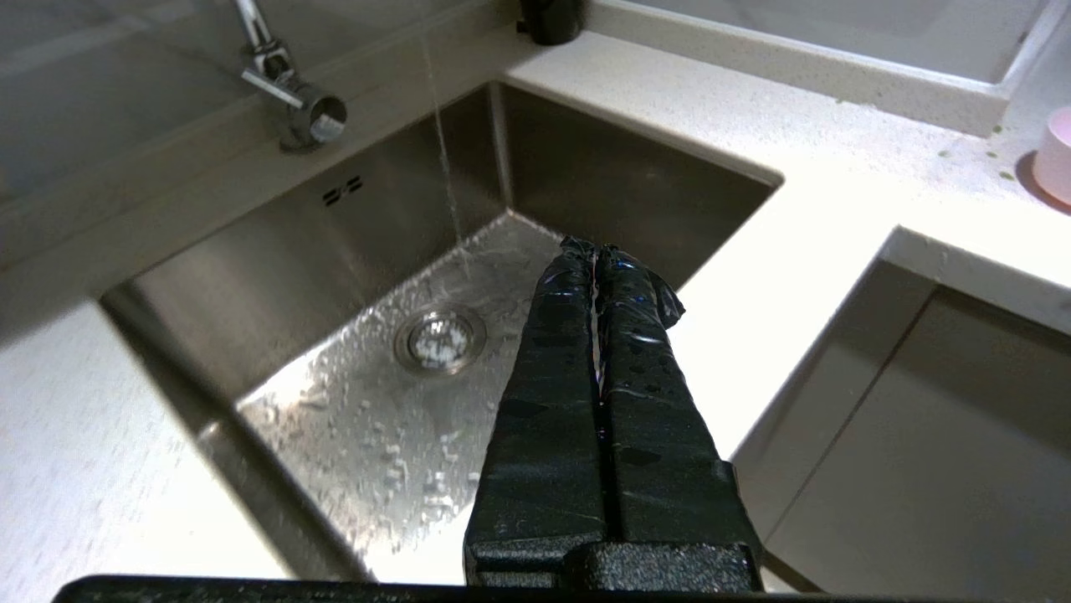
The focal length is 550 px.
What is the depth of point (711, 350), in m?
0.379
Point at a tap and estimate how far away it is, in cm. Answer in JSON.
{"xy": [310, 114], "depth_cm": 49.6}
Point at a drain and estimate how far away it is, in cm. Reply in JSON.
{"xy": [440, 337], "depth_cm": 67.9}
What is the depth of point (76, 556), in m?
0.313
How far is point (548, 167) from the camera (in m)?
0.691
